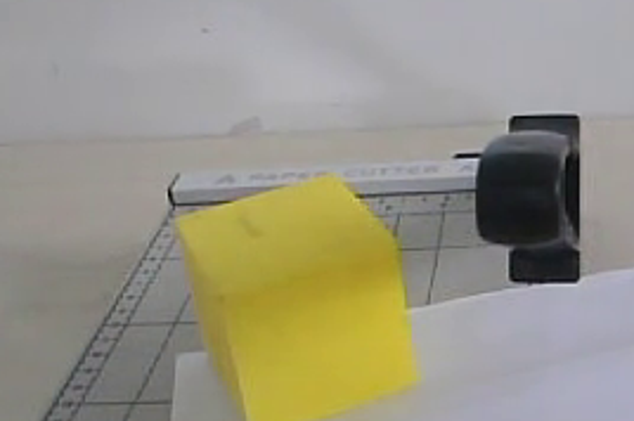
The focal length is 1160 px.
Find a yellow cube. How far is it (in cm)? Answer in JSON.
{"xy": [292, 268], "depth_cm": 37.3}
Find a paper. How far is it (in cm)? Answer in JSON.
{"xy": [545, 377], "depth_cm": 40.5}
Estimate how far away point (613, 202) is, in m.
0.593
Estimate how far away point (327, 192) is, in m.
0.414
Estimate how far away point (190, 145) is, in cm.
70.6
